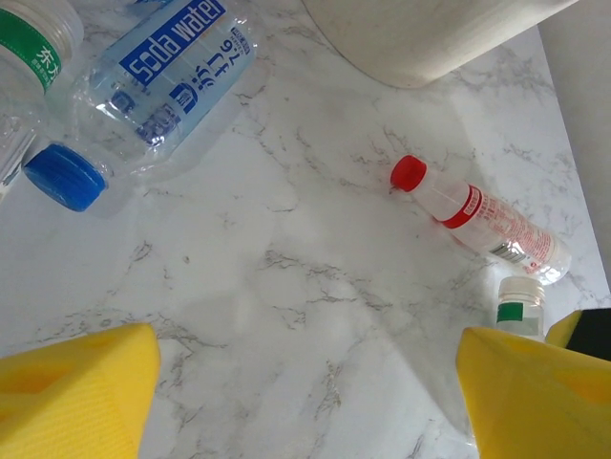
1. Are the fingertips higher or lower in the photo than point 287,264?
The fingertips are lower in the photo.
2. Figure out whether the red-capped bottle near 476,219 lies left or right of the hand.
With the gripper as reference, the red-capped bottle near 476,219 sits to the right.
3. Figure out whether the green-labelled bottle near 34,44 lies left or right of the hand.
With the gripper as reference, the green-labelled bottle near 34,44 sits to the left.
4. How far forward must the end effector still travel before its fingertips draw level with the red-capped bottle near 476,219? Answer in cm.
Along the gripper's pointing direction, the red-capped bottle near 476,219 lies ahead of the fingertips by 23.3 cm.
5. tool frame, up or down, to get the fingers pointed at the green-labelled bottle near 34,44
In gripper coordinates, the vertical direction toward the green-labelled bottle near 34,44 is up.
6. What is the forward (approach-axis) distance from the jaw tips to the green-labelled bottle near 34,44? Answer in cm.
The approach depth from the fingertips to the green-labelled bottle near 34,44 is about 12.7 cm.
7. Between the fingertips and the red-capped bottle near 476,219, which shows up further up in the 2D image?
In the 2D image, the red-capped bottle near 476,219 appears further up.
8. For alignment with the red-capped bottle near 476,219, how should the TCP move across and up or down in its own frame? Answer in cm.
In the gripper's own frame, pointing the fingers straight at the red-capped bottle near 476,219 calls for a shift of 15.2 cm to the right and 8.7 cm down.
